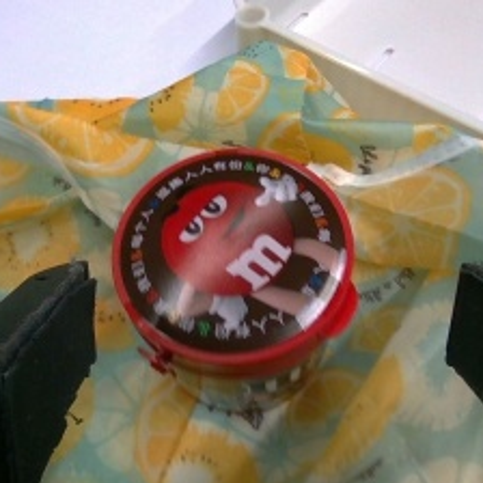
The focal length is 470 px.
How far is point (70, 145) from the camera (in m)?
0.15
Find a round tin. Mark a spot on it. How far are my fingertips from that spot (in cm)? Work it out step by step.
Where the fingertips would meet: at (273, 285), depth ≈ 11.2 cm
Round tin: at (236, 244), depth ≈ 11.9 cm
Forward = object depth - fingertip depth = 11.9 - 11.2 = 0.7 cm
Right of the fingertips ≈ -0.9 cm
Down from the fingertips ≈ -1.0 cm
Total distance = √(forward² + right² + down²) = √(0.7² + (-0.9)² + (-1.0)²) = 1.5 cm
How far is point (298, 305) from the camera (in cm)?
11.3
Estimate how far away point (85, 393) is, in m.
0.18
